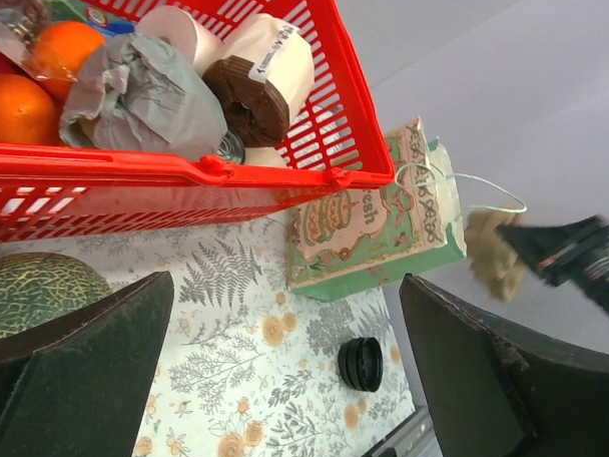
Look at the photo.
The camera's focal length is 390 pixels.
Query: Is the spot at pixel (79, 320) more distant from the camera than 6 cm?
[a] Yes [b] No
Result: a
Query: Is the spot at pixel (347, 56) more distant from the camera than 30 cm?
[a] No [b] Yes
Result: b
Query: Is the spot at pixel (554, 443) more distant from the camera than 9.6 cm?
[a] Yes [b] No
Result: b
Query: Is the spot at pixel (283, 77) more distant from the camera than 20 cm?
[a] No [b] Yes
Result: b
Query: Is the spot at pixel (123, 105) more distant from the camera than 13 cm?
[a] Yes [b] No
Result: a
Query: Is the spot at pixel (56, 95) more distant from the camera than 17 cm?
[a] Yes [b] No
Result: a
